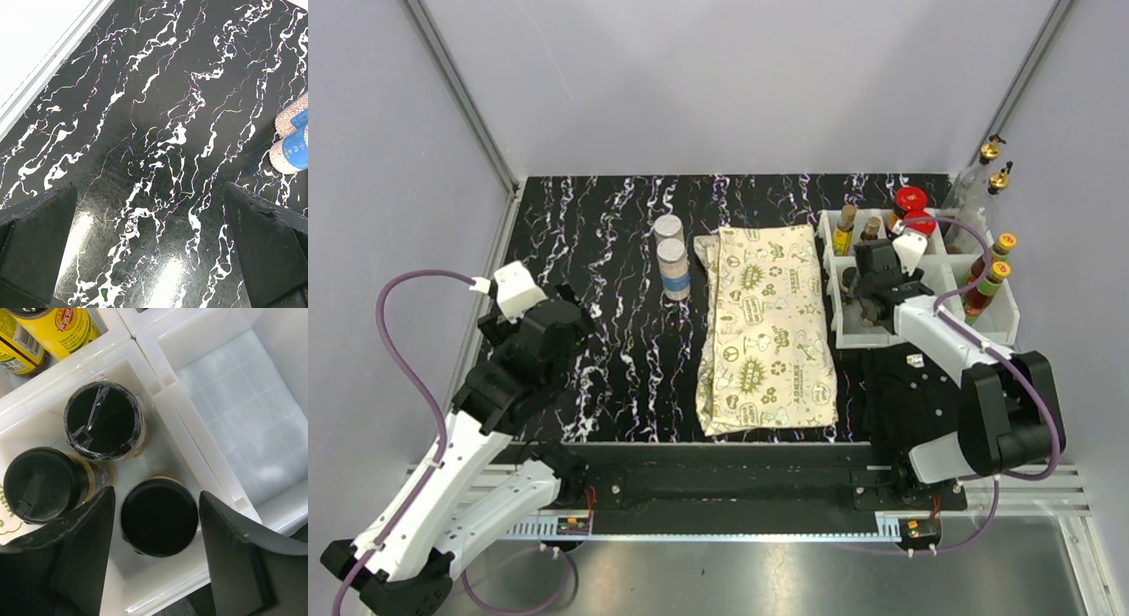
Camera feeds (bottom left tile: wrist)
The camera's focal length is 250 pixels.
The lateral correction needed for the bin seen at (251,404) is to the right.
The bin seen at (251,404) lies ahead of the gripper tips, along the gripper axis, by 4.3 inches.
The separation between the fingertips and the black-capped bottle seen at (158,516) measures 0.9 inches.
